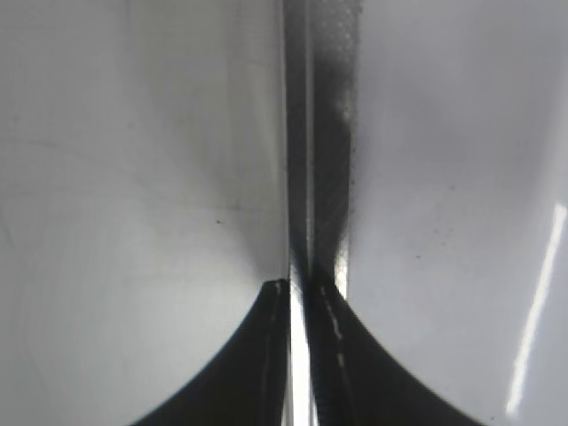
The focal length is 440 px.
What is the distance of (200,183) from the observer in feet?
0.370

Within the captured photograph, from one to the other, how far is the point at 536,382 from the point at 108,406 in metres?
0.137

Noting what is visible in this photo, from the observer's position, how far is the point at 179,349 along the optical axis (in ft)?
0.432

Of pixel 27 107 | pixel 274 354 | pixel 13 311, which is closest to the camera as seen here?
pixel 274 354

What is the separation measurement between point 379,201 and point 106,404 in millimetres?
106

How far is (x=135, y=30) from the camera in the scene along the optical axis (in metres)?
0.098

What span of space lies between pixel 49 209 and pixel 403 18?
3.85 inches

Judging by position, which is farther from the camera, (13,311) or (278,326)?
(13,311)

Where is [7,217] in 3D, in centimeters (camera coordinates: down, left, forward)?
(0.5, 7.2, 11.4)

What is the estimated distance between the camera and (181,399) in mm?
67

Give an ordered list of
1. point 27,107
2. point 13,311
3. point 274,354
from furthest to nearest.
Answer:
point 13,311 → point 27,107 → point 274,354

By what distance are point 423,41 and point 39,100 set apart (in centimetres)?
9.0

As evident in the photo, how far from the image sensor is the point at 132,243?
117 millimetres

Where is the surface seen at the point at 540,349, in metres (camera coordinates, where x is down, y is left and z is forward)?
(0.047, -0.080, 0.137)

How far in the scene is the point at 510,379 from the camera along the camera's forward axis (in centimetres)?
14.2

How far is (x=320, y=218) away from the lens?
4.59 inches

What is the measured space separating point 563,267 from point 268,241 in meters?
0.084

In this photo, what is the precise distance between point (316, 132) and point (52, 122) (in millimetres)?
63

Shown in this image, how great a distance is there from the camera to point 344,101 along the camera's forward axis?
4.14 inches

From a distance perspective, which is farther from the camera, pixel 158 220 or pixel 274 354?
pixel 158 220

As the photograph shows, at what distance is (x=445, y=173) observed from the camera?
0.113 m

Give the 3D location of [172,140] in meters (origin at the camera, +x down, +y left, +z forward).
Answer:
(-0.014, 0.028, 0.108)
